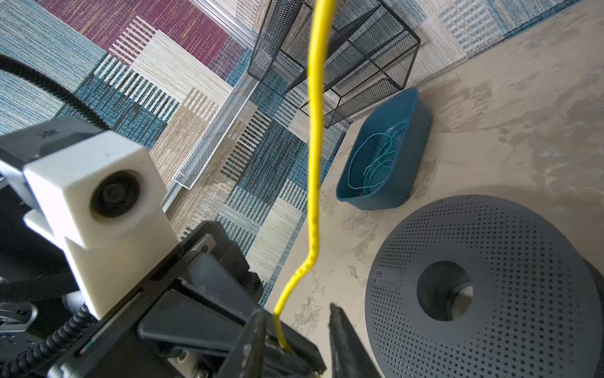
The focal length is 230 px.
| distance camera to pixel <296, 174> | 84 cm |
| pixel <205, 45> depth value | 74 cm |
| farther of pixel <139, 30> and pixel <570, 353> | pixel <139, 30> |
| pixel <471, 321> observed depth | 20 cm |
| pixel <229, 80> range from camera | 76 cm |
